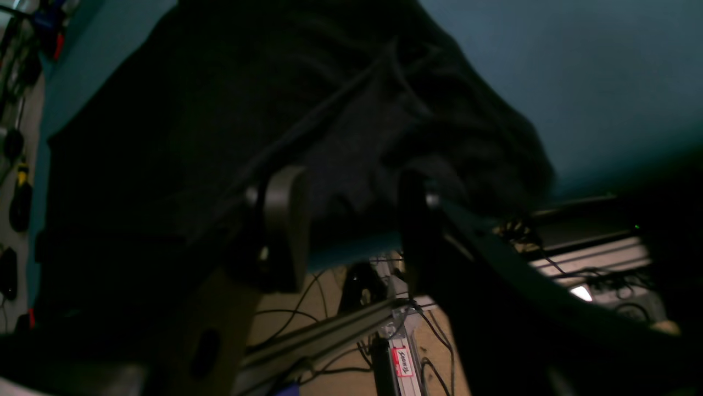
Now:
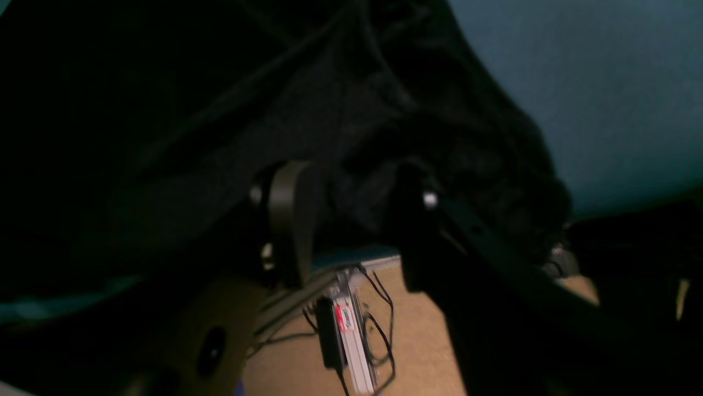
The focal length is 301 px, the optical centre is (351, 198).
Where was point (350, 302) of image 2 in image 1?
[407, 344]
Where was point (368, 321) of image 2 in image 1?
[426, 368]
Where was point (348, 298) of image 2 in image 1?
[405, 340]
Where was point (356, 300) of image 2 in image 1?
[413, 343]
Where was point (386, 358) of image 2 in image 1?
out of view
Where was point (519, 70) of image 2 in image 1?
[529, 95]
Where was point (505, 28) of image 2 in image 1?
[515, 66]
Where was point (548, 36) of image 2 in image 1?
[551, 68]
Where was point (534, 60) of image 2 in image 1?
[541, 87]
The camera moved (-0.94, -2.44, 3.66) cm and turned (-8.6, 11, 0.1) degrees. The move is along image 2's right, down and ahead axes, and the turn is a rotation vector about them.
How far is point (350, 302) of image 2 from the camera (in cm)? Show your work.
Same point in image 1: (407, 344)
Lens distortion: small
With the camera's turn undone = (407, 344) rotated by (8.6, -11, -0.1) degrees = (347, 290)
Disparity in y = 290 - 302 = -12 px
Pixels from centre = 290 - 198 = 92 px
Depth = (focal length · move down - pixels from centre · move ahead) / disparity = (301 · (-2.44) - 92 · 3.66) / (-12) = (-734.44 - 336.72) / (-12) = -1071.16 / (-12) = 89.3 cm
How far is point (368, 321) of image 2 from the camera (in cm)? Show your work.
Same point in image 1: (426, 368)
Lens distortion: small
With the camera's turn undone = (426, 368) rotated by (8.6, -11, -0.1) degrees = (364, 309)
Disparity in y = 309 - 321 = -12 px
Pixels from centre = 309 - 198 = 111 px
Depth = (focal length · move down - pixels from centre · move ahead) / disparity = (301 · (-2.44) - 111 · 3.66) / (-12) = (-734.44 - 406.26) / (-12) = -1140.7 / (-12) = 95.1 cm
